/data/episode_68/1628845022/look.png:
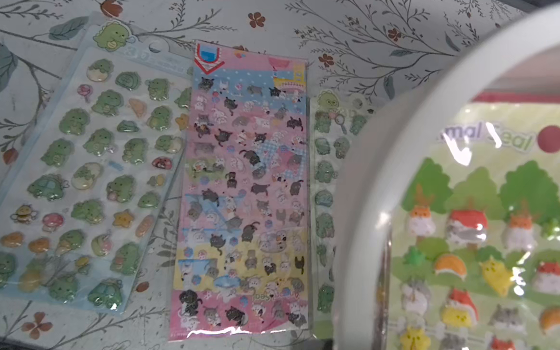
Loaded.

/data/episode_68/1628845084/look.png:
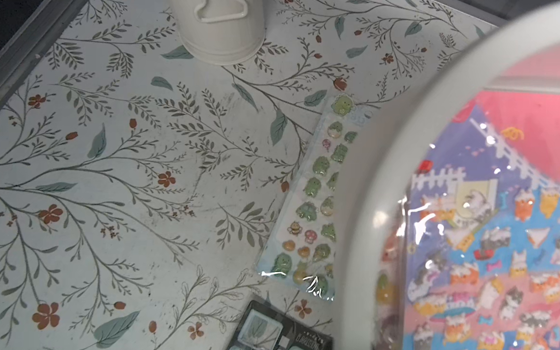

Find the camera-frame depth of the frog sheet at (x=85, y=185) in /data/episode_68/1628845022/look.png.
0.257 m

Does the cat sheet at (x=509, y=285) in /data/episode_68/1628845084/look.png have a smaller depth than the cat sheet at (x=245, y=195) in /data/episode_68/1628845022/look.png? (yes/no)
yes

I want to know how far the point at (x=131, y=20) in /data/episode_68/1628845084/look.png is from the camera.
0.384 m

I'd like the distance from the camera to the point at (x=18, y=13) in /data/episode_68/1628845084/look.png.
0.425 m

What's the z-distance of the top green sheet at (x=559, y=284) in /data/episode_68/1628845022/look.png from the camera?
0.104 m

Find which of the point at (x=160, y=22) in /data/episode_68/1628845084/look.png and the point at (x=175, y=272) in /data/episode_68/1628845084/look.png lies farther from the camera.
the point at (x=160, y=22) in /data/episode_68/1628845084/look.png

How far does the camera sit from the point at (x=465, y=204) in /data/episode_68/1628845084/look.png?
0.099 m

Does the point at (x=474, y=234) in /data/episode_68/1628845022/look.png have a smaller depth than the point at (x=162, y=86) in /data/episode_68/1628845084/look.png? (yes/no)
yes

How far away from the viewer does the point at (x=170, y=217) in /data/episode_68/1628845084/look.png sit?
0.313 m

